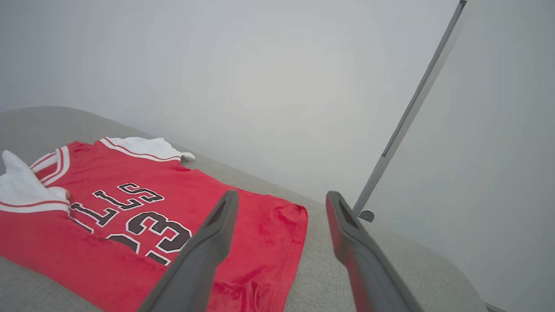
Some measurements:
For this image, determine the depth of point <261, 26>. (Unit: centimeters) 57.6 cm.
Ranking point <424, 235> and point <373, 11> by distance from the camera, which comes out farther? Point <424, 235>.
From this vantage point, how far off is point <140, 64>? (Unit: centimeters) 70.6 cm.
Please tell me the depth of point <410, 96> as seen from the camera. (Unit: centimeters) 54.9 cm.
Depth of point <194, 106> from the viewer? (Unit: centimeters) 71.7 cm.
Camera distance of point <53, 169>? (Unit: centimeters) 33.1 cm.
